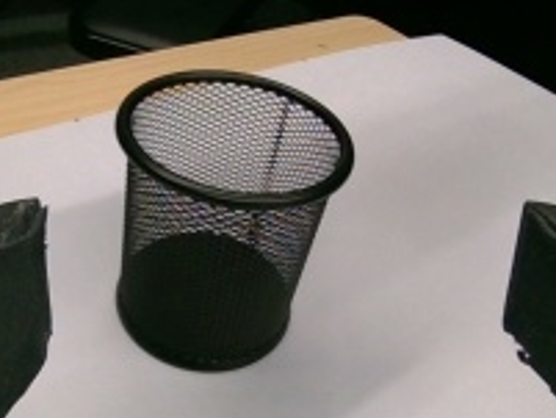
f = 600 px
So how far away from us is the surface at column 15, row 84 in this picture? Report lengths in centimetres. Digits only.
43.7
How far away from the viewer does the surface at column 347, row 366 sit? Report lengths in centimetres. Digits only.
27.5
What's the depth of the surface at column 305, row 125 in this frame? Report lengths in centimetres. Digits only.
25.7
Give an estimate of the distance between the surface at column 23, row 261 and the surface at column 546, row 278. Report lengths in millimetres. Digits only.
80
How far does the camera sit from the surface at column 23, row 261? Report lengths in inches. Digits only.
3.5
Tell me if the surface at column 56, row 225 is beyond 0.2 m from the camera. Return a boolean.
true
